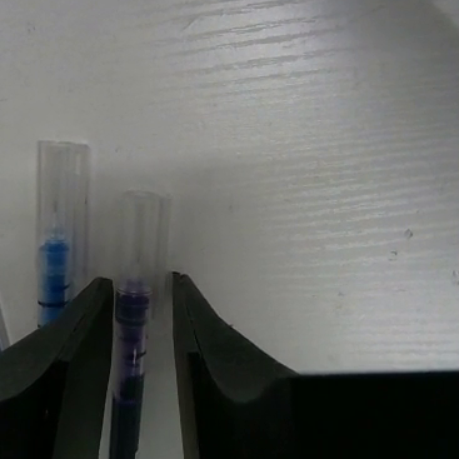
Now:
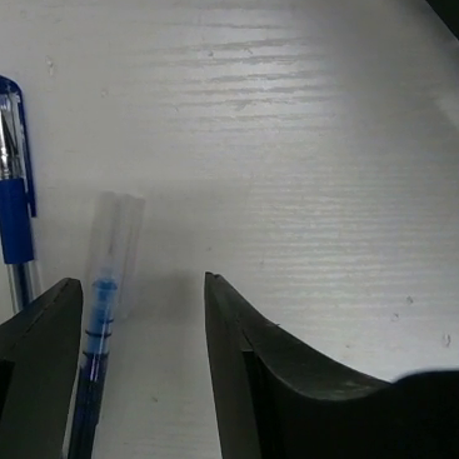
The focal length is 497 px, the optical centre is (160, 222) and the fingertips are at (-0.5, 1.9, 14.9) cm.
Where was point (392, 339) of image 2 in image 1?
[391, 281]
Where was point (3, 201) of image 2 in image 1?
out of view
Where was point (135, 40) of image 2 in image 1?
out of view
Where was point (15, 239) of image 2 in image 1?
out of view
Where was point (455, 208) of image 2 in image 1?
[455, 117]
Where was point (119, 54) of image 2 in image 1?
out of view
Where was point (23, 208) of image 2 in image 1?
out of view
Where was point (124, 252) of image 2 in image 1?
[72, 208]
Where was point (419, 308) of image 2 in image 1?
[421, 241]
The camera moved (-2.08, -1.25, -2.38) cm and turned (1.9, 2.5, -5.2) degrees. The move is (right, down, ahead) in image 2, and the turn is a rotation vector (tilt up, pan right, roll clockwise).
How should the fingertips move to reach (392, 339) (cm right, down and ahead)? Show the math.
Match in image 1: (391, 281)
Lens distortion: small
Without the rotation = (391, 281) rotated by (-1.9, -2.5, 5.2) degrees = (359, 316)
Disparity in x = 359 - 392 = -33 px
Pixels from centre = 359 - 160 = 199 px
Depth = (focal length · move right - pixels from centre · move ahead) / disparity = (497 · (-2.08) - 199 · (-2.38)) / (-33) = (-1033.76 - (-473.62)) / (-33) = -560.14 / (-33) = 17.0 cm
Right of the camera = (x - centre x) · depth / focal length = (392 - 160) · 17.0 / 497 = 7.9 cm
Down from the camera = (y - centre y) · depth / focal length = (339 - 222) · 17.0 / 497 = 4.0 cm
From the fingertips = (right, down, depth) - fingertips = (7.9, 4.0, 17.0) - (-0.5, 1.9, 14.9) = (8.4, 2.1, 2.1) cm
Between the fingers? no
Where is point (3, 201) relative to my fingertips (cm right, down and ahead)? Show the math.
Match in image 1: out of view, so can't triangulate
Depth ≈ 17.2 cm
Right of the camera = (x - centre x) · depth / focal length = (3 - 160) · 17.2 / 497 = -5.4 cm
Down from the camera = (y - centre y) · depth / focal length = (201 - 222) · 17.2 / 497 = -0.7 cm
From the fingertips = (right, down, depth) - fingertips = (-5.4, -0.7, 17.2) - (-0.5, 1.9, 14.9) = (-4.9, -2.6, 2.3) cm
Between the fingers? no
